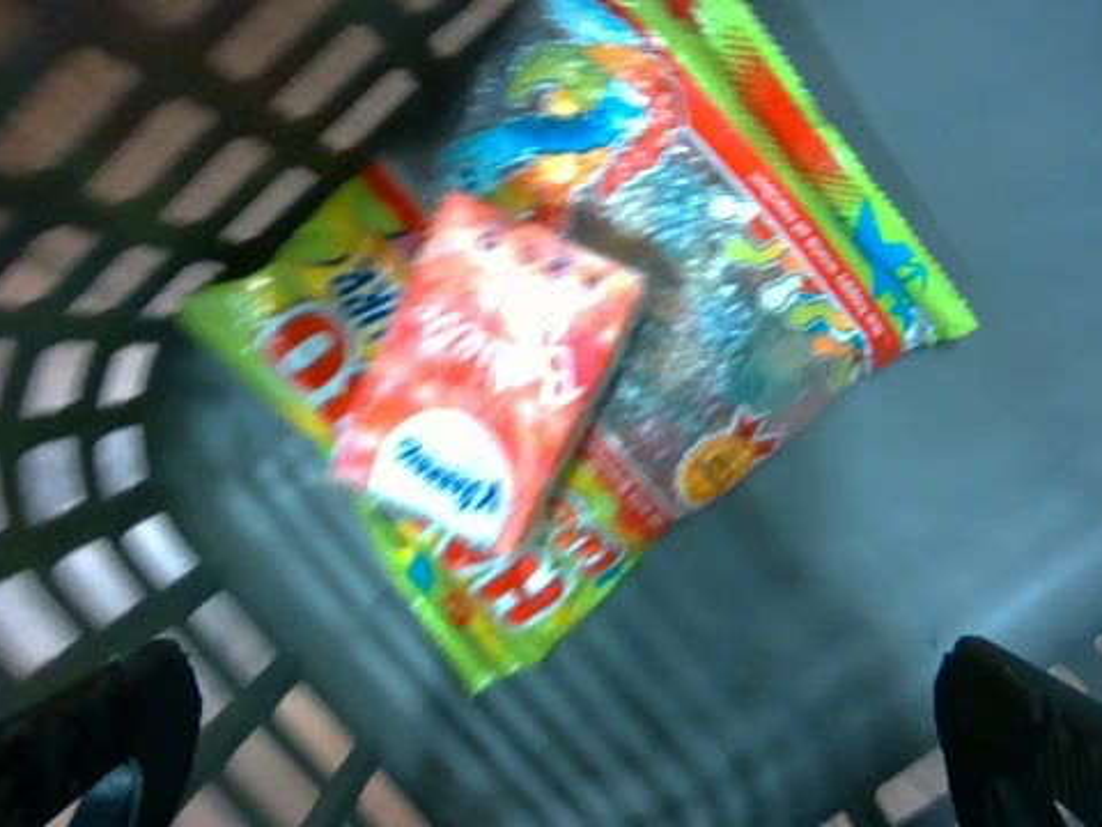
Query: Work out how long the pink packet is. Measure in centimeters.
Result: 7.5
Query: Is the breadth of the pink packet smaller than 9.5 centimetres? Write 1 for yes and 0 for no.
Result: 1
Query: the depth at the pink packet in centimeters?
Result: 17.5
